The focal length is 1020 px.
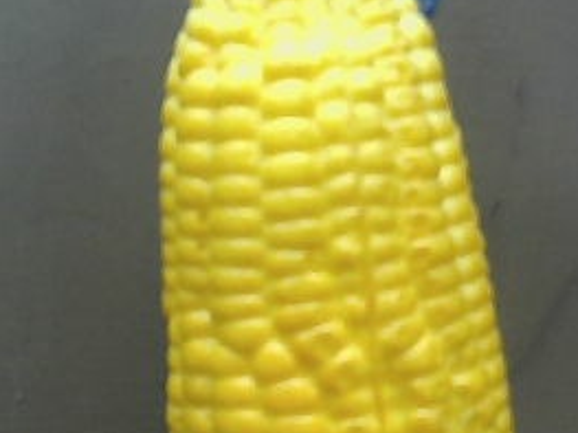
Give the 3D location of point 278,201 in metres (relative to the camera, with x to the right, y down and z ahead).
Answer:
(-0.001, -0.002, 0.125)

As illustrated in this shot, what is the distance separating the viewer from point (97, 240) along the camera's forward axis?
0.167 metres

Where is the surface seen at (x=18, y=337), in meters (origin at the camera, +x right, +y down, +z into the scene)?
(-0.046, 0.020, 0.170)

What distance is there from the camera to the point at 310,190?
0.125 metres

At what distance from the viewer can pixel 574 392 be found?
0.167 meters

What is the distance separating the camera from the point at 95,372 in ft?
0.560

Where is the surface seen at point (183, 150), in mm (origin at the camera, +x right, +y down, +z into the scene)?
(-14, -8, 131)

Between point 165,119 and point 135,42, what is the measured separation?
0.032 m

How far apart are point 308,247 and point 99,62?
0.188 feet

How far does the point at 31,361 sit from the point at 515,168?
0.086m

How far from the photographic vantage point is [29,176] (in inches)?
6.53

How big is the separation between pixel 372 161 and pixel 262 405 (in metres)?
0.033

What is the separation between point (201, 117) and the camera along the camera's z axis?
129 millimetres

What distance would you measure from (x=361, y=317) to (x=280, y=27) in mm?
37

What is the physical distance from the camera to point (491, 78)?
160 millimetres

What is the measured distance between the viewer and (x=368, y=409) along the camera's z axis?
12.5 cm

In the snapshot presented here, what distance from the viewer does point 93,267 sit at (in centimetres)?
16.8

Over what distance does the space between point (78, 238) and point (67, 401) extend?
0.028 m
